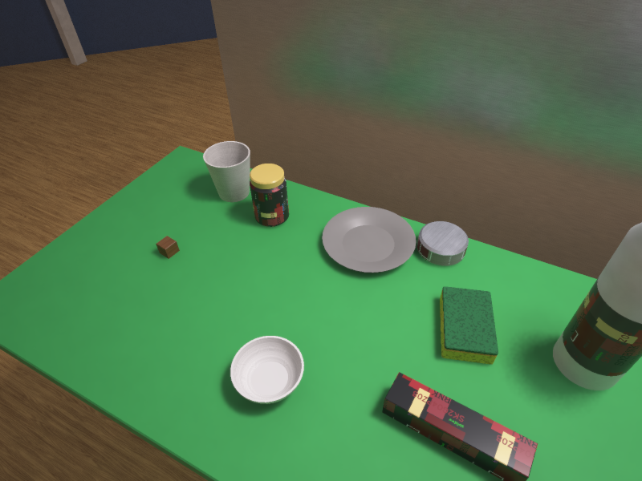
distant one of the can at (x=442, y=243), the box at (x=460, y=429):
The can.
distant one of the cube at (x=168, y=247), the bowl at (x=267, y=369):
The cube.
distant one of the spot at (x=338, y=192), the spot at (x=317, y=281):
The spot at (x=338, y=192).
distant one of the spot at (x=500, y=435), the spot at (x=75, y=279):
The spot at (x=75, y=279).
